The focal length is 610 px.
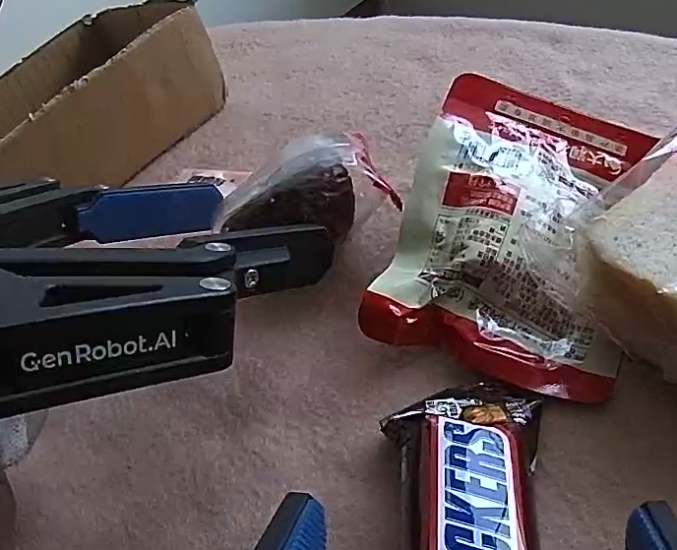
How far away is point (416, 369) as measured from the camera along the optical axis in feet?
0.535

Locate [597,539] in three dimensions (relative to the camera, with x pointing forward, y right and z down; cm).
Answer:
(11.4, 5.5, 5.8)

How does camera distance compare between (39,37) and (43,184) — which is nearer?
(43,184)

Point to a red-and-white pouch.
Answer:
[507,244]

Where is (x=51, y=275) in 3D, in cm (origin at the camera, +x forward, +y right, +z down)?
(12.7, -6.6, -0.2)

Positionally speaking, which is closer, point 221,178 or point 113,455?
point 113,455

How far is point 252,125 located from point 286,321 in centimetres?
13.9

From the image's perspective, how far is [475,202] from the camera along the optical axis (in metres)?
0.168

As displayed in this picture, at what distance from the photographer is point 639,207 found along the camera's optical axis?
0.134 m

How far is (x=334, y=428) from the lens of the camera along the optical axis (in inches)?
6.21

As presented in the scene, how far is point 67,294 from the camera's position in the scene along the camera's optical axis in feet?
0.382

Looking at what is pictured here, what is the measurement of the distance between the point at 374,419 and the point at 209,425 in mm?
51

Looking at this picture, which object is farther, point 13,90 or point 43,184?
point 13,90

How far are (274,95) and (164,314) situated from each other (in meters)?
0.220

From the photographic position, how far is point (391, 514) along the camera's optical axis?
13.5 centimetres

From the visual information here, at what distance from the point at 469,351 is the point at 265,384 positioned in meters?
0.061

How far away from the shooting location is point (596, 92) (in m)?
0.234

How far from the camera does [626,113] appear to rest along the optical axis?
0.219 m
